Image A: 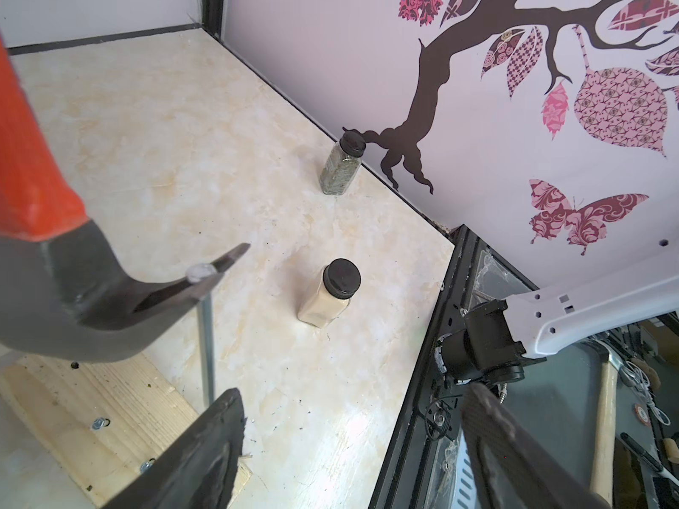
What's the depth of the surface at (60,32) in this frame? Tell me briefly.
About 0.471m.
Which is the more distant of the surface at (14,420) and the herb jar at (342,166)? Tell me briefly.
The herb jar at (342,166) is the farther one.
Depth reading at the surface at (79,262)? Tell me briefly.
It's roughly 0.077m from the lens.
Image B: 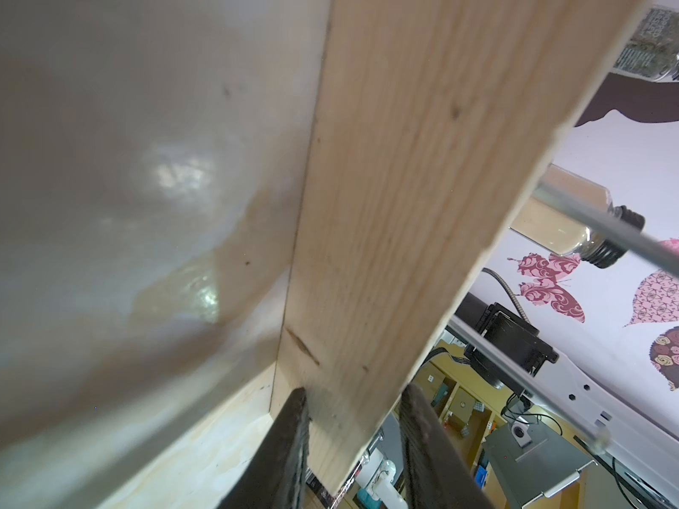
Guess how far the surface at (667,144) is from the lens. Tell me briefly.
I'd estimate 0.416m.
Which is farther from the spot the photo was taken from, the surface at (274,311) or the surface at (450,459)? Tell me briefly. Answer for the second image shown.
Farther: the surface at (274,311)
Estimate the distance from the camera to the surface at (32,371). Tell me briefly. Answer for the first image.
The surface at (32,371) sits about 0.240m away.
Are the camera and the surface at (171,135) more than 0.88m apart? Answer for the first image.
no
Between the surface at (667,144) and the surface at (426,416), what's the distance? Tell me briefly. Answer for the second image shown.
Roughly 0.630m in a straight line.
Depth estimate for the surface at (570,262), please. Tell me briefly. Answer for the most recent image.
That's 0.577m.
